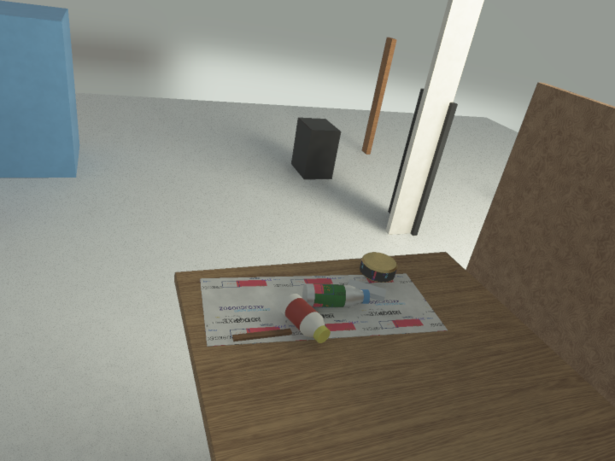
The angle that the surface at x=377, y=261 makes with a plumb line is 90°.
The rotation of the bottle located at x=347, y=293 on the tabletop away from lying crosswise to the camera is 10°.
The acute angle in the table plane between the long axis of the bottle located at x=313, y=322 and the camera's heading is 43°.
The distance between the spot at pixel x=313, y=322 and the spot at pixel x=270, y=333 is 84 mm.
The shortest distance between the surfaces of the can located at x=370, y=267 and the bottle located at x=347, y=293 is 82 mm.
